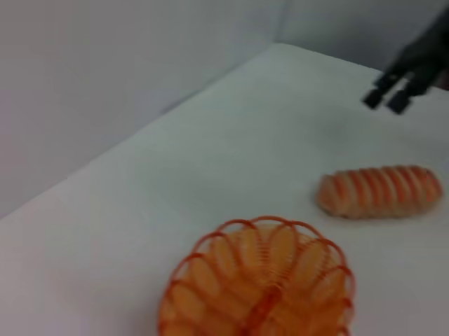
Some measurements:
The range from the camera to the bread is 43.9 cm.
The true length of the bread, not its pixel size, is 13.4 cm.
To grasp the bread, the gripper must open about 5.5 cm.
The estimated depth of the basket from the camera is 36.7 cm.
